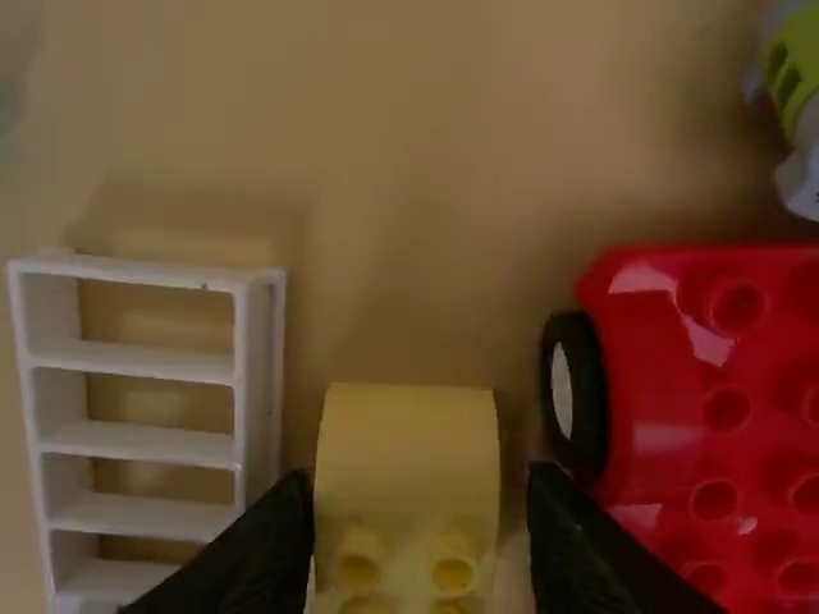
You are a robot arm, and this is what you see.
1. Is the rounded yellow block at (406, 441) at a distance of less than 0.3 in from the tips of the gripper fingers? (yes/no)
no
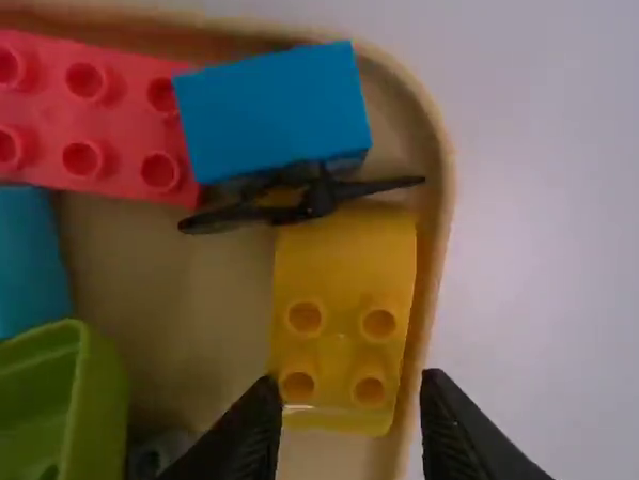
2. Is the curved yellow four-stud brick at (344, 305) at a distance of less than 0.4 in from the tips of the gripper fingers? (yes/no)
no
